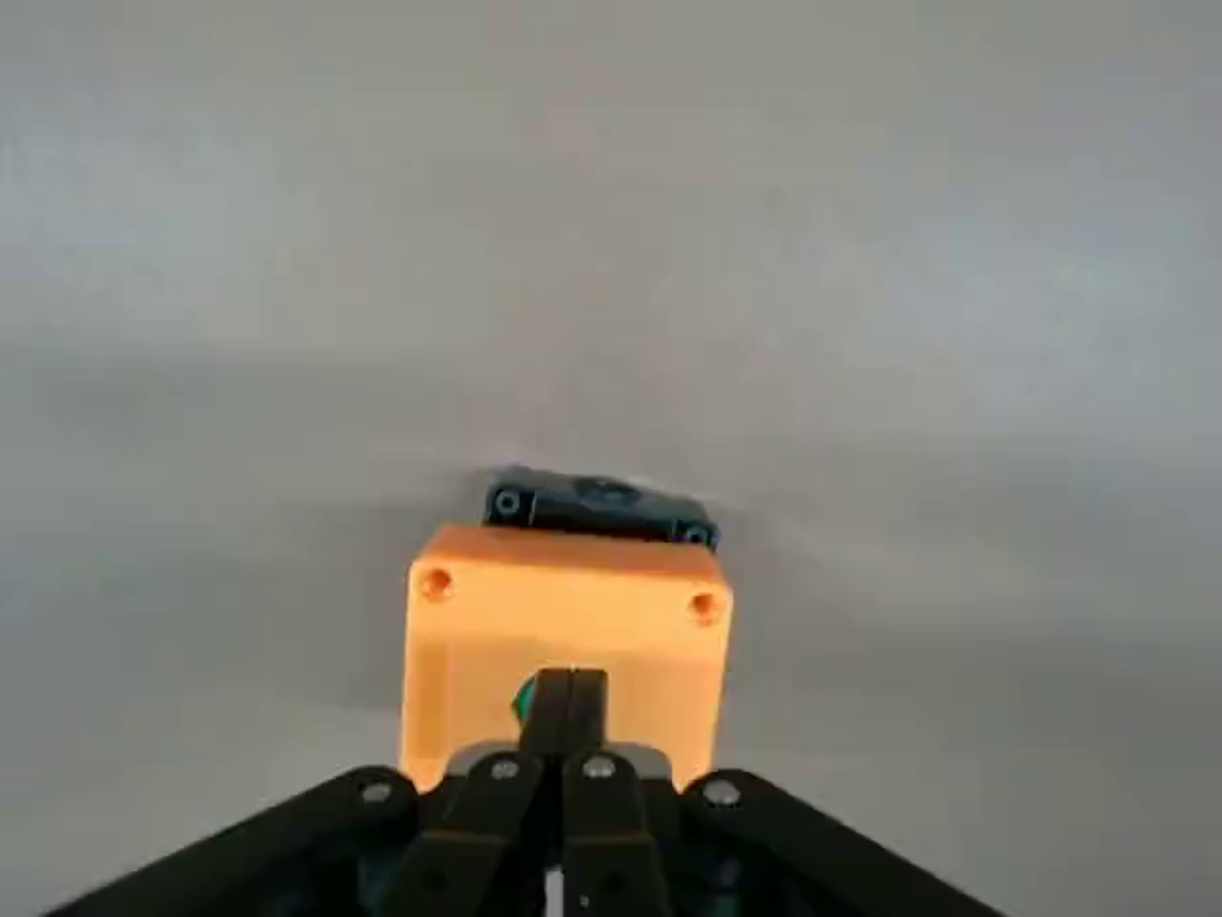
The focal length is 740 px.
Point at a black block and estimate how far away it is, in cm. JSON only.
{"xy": [602, 505], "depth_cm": 22.1}
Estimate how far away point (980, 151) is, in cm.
23.8
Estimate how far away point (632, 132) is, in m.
0.23
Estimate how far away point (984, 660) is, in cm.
26.6
